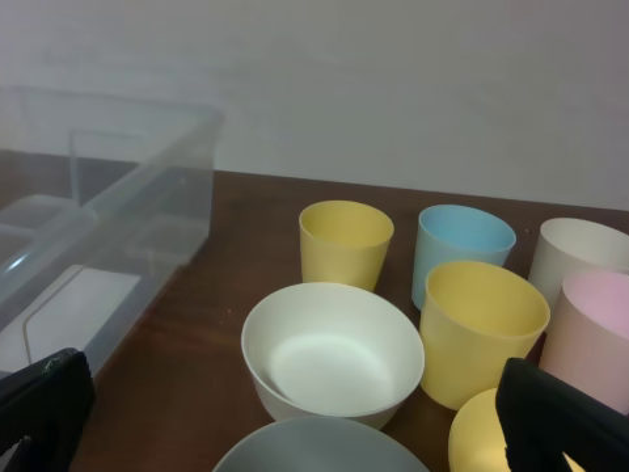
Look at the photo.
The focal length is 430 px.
Query: distance camera the spot at pixel (627,169)
Result: 56.8 cm
Query: ok so the spot at pixel (235,329) and the spot at pixel (298,95), which one is further away from the camera in this shot
Result: the spot at pixel (298,95)
Query: From the spot at pixel (385,425), how far is the spot at pixel (298,95)?
Result: 41.5 cm
Query: Are the camera and the spot at pixel (385,425) separated by more than 50 cm?
Result: no
Query: Is distance camera to the spot at pixel (229,104) smaller than 26 cm?
Result: no
Query: Where along the depth axis is the spot at pixel (63,81), counting from the camera?
Result: 57.1 cm
